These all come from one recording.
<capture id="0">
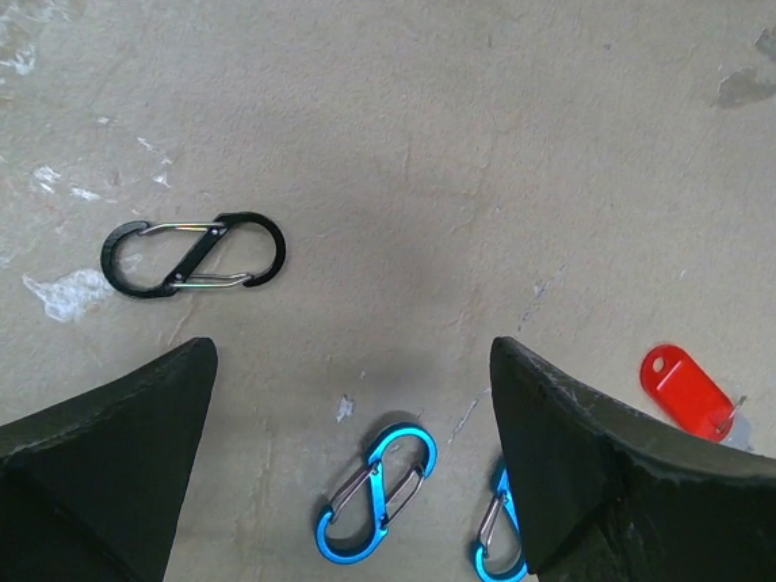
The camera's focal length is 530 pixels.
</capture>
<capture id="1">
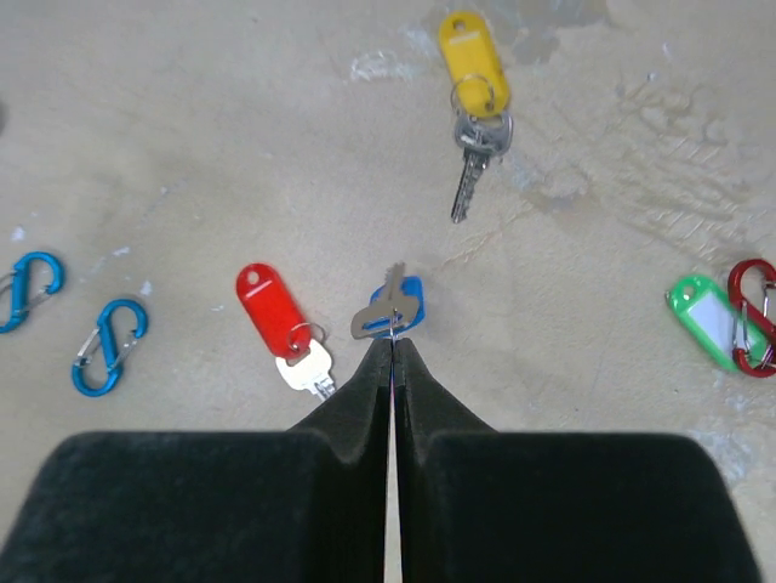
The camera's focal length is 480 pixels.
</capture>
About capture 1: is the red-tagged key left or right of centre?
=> left
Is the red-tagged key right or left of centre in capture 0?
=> right
